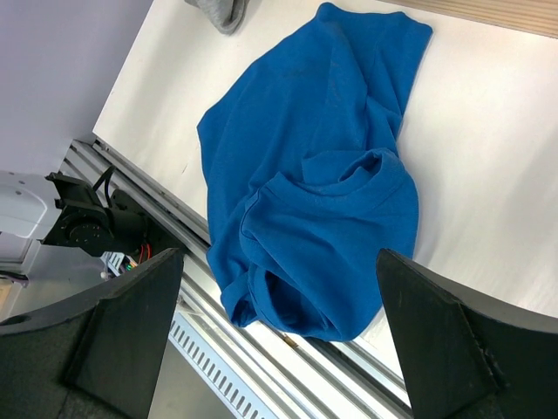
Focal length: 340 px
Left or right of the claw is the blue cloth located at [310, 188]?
Right.
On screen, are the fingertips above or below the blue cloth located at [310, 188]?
Below.
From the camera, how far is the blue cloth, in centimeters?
36.9 centimetres.
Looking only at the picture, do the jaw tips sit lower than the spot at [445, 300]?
No.
